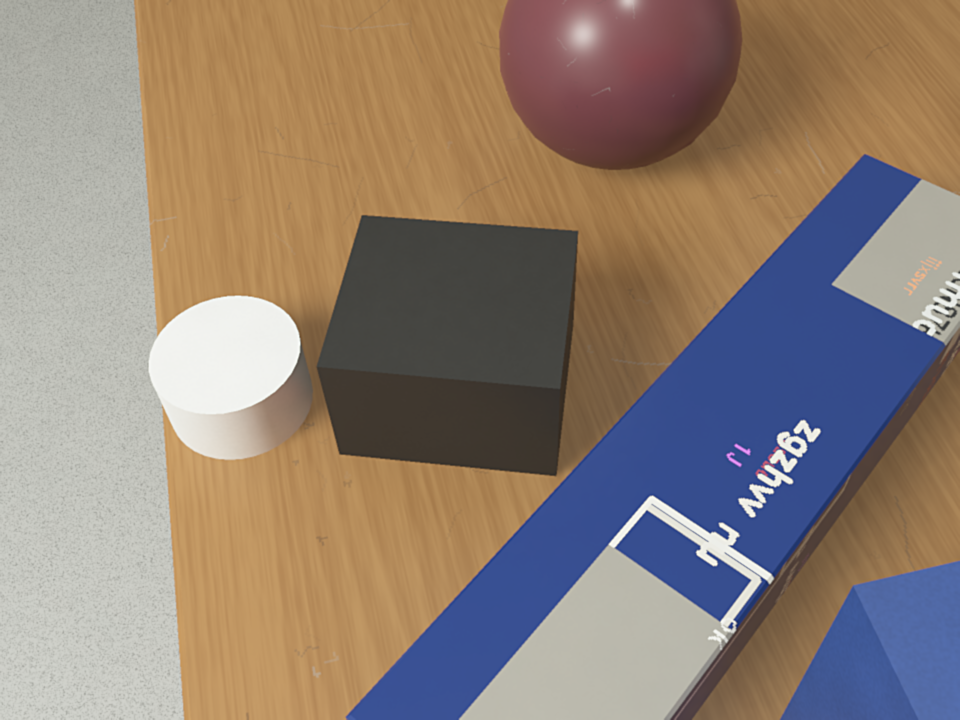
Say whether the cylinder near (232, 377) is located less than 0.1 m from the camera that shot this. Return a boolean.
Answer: false
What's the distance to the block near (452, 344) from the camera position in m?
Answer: 0.248 m
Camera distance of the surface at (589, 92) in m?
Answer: 0.291 m
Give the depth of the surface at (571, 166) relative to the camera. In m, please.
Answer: 0.341 m
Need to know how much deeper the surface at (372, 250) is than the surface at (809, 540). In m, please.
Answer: 0.038 m
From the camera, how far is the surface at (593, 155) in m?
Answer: 0.311 m
